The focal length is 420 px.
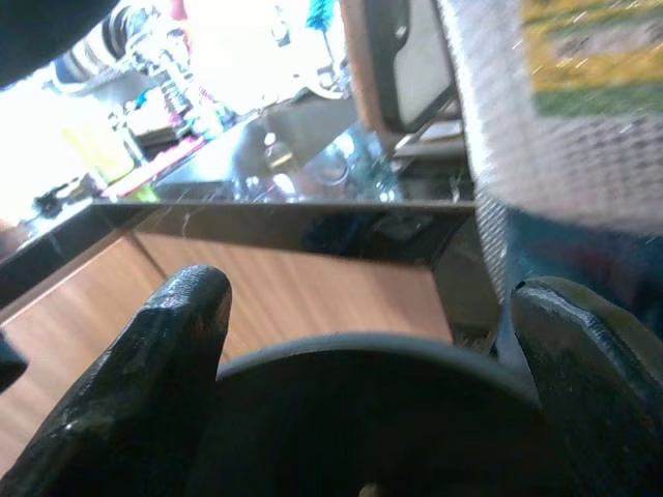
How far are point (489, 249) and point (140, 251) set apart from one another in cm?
119.0

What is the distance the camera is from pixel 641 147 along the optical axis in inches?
6.07

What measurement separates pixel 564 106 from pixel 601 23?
3.3 centimetres

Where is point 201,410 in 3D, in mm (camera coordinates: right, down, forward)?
(-25, 31, 79)

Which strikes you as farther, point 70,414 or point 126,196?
point 126,196

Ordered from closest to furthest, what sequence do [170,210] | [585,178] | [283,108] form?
[585,178] → [170,210] → [283,108]

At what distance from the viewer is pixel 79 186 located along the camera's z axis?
1322mm

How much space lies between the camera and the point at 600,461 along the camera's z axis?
0.228 feet

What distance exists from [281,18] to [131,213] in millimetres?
643

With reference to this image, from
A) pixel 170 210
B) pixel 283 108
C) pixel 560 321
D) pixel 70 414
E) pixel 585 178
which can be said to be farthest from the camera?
pixel 283 108

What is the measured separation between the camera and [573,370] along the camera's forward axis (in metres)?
0.076

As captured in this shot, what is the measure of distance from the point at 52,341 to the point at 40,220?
14.66 inches

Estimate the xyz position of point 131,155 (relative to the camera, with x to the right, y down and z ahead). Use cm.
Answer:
(-72.4, -31.9, 147.6)

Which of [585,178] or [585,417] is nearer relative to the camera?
[585,417]

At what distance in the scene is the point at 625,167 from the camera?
16.4 centimetres

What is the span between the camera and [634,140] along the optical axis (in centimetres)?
15.4

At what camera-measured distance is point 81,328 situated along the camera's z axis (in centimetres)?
121.7

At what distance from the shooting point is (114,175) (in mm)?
1461

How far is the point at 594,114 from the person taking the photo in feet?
0.514

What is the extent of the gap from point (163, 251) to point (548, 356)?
3.730 ft

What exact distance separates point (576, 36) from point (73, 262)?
1322mm

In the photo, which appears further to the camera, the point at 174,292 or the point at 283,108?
the point at 283,108

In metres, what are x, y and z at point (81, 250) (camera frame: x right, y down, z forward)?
(-0.724, 0.012, 1.184)
